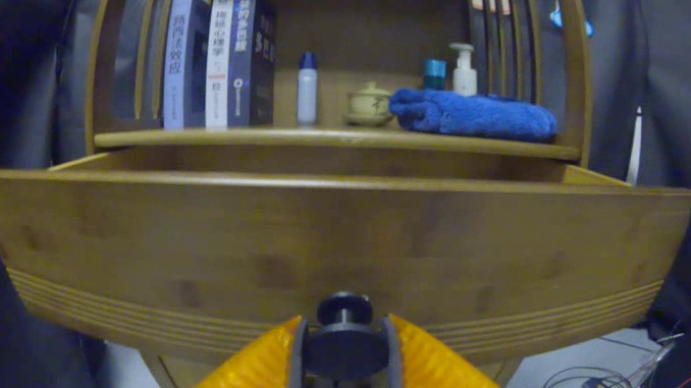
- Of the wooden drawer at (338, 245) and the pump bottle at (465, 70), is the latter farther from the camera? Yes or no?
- yes
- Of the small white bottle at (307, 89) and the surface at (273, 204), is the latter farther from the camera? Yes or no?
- no
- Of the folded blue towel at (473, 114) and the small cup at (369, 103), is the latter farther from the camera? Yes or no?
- yes
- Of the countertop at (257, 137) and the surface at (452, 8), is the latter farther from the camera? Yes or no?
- yes
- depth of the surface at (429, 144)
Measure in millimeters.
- 296 millimeters
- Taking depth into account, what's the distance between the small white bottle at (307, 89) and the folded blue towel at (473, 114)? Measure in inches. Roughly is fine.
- 11 inches
